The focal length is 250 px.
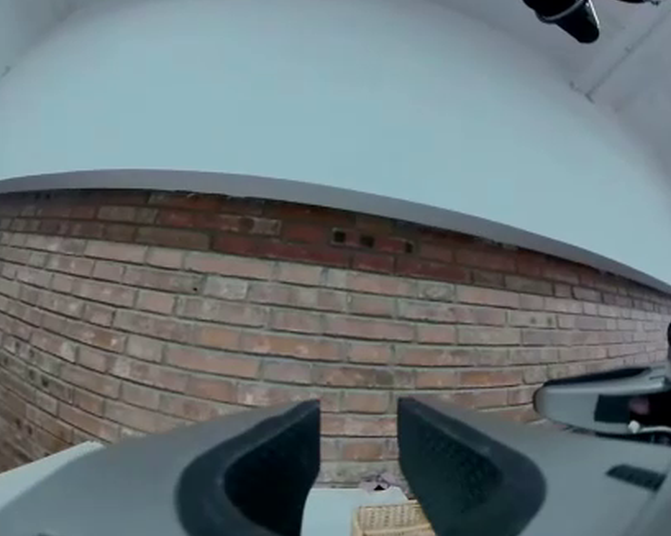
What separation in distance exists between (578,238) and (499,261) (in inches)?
11.36

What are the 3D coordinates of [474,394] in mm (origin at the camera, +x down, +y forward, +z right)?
(329, 539, 359)

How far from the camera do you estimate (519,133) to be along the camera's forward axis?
0.680 metres

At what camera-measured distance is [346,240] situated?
2.061 feet

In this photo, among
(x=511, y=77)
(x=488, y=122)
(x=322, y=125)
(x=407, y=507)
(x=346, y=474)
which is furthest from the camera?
(x=511, y=77)

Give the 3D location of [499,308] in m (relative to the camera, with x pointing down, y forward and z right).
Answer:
(0.116, 0.617, 0.469)

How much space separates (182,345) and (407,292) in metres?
0.554

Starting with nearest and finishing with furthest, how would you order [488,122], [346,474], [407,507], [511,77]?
1. [407,507]
2. [346,474]
3. [488,122]
4. [511,77]

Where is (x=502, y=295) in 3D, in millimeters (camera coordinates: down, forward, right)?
(79, 630, 489)

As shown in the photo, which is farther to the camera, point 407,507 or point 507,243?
point 507,243

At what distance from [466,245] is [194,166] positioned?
73.2cm

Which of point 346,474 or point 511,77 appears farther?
point 511,77

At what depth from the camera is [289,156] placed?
1.726ft

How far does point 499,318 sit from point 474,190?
36.5 cm

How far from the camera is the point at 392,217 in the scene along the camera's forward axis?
605 millimetres

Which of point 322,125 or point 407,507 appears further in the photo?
point 322,125

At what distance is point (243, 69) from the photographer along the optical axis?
0.612m

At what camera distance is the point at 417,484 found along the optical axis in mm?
85

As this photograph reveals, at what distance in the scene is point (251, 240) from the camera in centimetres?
60.5

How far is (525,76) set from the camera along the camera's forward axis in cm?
87.1

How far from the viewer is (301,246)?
2.005ft

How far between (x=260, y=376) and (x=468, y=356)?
51.7cm

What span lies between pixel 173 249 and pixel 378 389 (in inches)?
23.90
